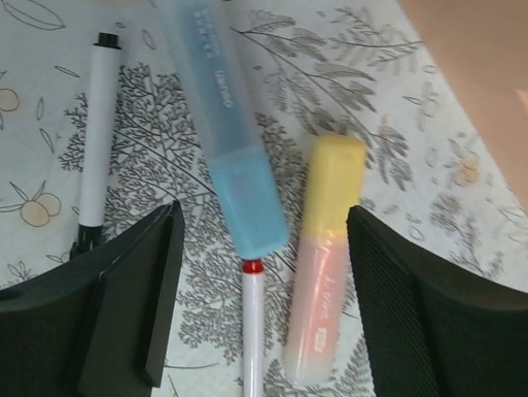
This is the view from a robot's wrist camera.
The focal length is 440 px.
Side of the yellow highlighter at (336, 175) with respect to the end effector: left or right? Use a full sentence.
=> To reach the yellow highlighter at (336, 175), the hand has to go right.
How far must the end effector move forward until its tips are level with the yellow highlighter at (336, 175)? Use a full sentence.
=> Depth-wise, along the approach, the yellow highlighter at (336, 175) lies in front of the fingers by 2.8 cm.
